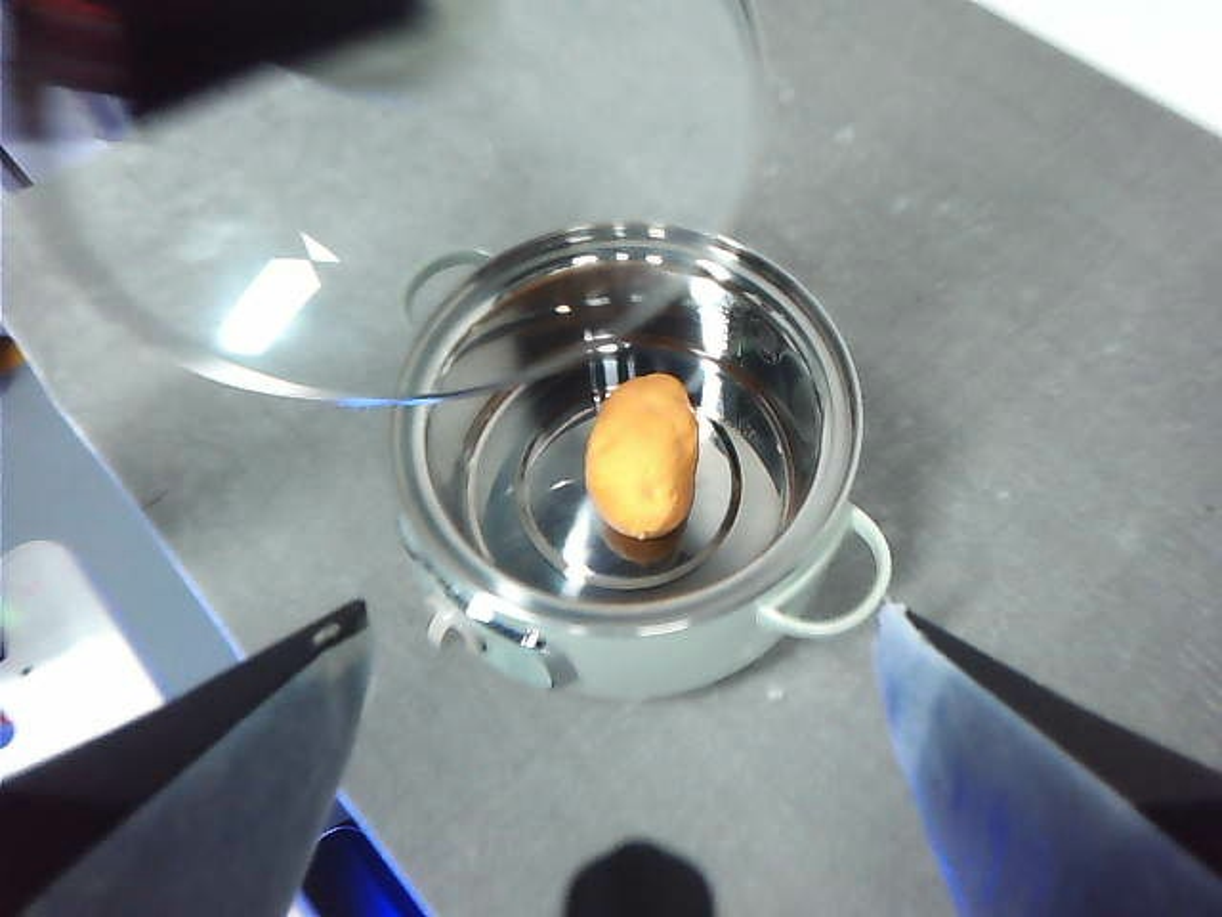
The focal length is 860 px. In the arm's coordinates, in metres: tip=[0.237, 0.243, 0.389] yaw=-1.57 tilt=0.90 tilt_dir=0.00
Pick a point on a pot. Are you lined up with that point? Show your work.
Pot: pixel (669, 660)
Spot straight below the gripper: (621, 866)
Gap right in the image ~ 0.023 m
Gap up in the image ~ 0.080 m
Image right, in the arm's axes = (cos(yaw), sin(yaw)) = (cos(-1.57), sin(-1.57)) = (0.001, -1.000)
Image up, in the arm's axes = (-sin(yaw), cos(yaw)) = (1.000, 0.001)
Move = gap right * image right + gap up * image up = 0.023 * (0.001, -1.000) + 0.080 * (1.000, 0.001) = (0.080, -0.023) m
Goal = tip + move = (0.237, 0.243) + (0.080, -0.023) = (0.317, 0.220) m
Distance to move = sqrt(0.080**2 + (-0.023)**2) = 0.083 m
Lined up (within 0.02 m)? 0.083 >= 0.02, so no
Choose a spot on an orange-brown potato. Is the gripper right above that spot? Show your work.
Orange-brown potato: pixel (642, 455)
Spot straight below the gripper: (621, 866)
Gap right in the image ~ 0.010 m
Gap up in the image ~ 0.183 m
Image right, in the arm's axes = (cos(yaw), sin(yaw)) = (cos(-1.57), sin(-1.57)) = (0.001, -1.000)
Image up, in the arm's axes = (-sin(yaw), cos(yaw)) = (1.000, 0.001)
Move = gap right * image right + gap up * image up = 0.010 * (0.001, -1.000) + 0.183 * (1.000, 0.001) = (0.183, -0.010) m
Goal = tip + move = (0.237, 0.243) + (0.183, -0.010) = (0.420, 0.233) m
Distance to move = sqrt(0.183**2 + (-0.010)**2) = 0.183 m
Lined up (within 0.02 m)? 0.183 >= 0.02, so no
